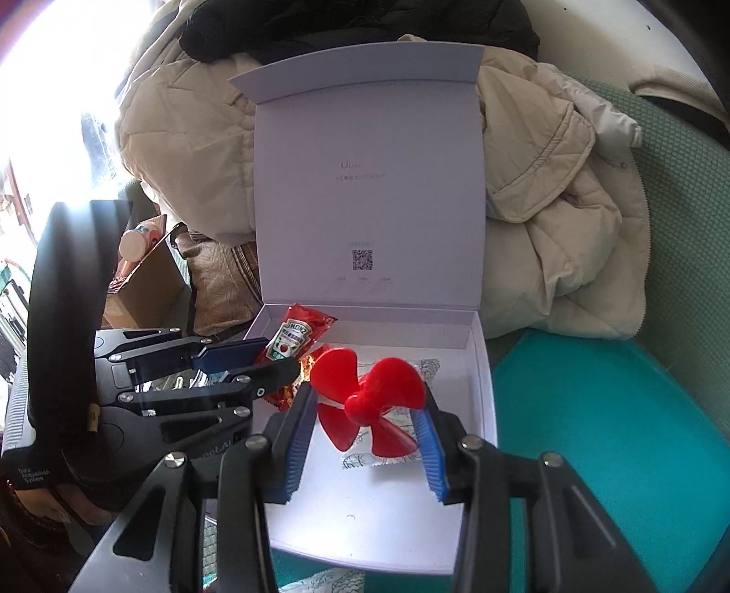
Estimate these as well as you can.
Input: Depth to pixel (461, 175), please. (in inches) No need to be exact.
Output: Depth: 8 in.
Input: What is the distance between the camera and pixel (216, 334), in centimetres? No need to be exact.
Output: Roughly 34 cm from the viewpoint.
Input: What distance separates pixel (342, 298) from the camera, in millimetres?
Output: Approximately 274 mm.
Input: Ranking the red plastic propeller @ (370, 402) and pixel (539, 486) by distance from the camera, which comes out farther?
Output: The red plastic propeller @ (370, 402) sits farther back.
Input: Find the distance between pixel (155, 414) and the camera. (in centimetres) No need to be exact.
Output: I'd estimate 9 cm.
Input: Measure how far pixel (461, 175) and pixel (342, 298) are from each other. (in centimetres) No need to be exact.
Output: About 16 cm apart.
